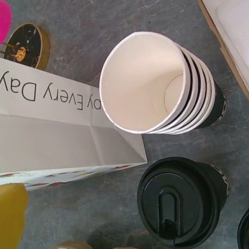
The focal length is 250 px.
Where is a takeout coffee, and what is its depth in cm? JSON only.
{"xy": [178, 209], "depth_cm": 23.5}
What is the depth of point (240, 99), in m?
0.34
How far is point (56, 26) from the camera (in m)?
0.57
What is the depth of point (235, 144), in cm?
33.6
